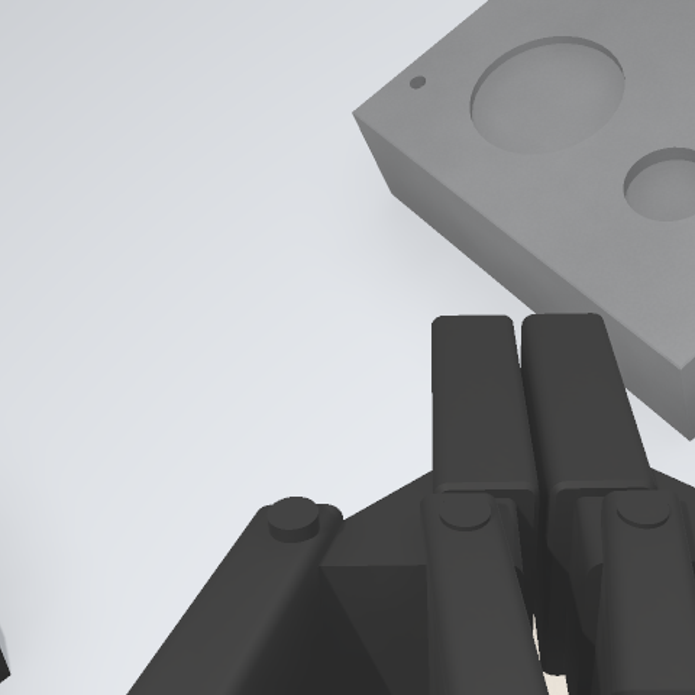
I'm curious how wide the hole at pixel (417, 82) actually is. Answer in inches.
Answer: 0.2
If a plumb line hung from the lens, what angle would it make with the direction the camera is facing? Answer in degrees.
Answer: 37
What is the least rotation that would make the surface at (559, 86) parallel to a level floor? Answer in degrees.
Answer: 0
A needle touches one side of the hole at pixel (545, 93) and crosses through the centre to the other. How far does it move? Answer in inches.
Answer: 1.9
